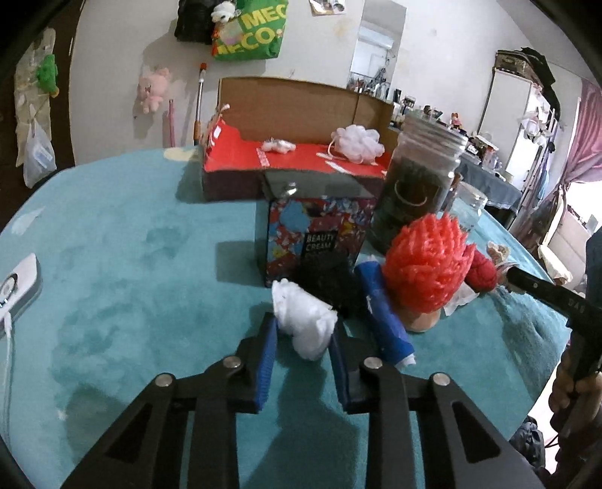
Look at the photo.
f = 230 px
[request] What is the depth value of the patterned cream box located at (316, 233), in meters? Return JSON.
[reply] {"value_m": 0.137}
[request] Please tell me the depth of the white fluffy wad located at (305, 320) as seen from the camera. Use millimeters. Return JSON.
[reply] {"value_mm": 112}
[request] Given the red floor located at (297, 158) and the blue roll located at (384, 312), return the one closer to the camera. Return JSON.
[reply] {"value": "blue roll"}
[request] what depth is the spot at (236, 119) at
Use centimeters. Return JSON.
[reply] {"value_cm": 37.5}
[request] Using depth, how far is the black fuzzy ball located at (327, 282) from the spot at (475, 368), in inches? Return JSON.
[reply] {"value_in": 5.3}
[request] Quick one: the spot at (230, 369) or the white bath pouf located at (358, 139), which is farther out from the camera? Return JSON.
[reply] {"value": "white bath pouf located at (358, 139)"}
